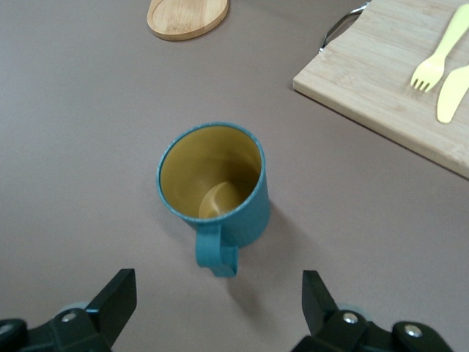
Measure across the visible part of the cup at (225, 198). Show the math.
Real size ≈ 11.8 cm
Edges: (187, 131), (251, 243)
Apparent size = √((251 - 187)² + (243 - 131)²) = 129 px
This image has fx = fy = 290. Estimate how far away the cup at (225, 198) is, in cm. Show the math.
Depth = focal length · real size / apparent size = 290 · 11.8 / 129 = 26.5 cm
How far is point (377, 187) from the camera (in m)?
0.28
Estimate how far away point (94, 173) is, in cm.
34.8
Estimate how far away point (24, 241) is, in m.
0.32
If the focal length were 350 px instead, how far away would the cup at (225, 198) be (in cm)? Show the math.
Depth = focal length · real size / apparent size = 350 · 11.8 / 129 = 32.0 cm
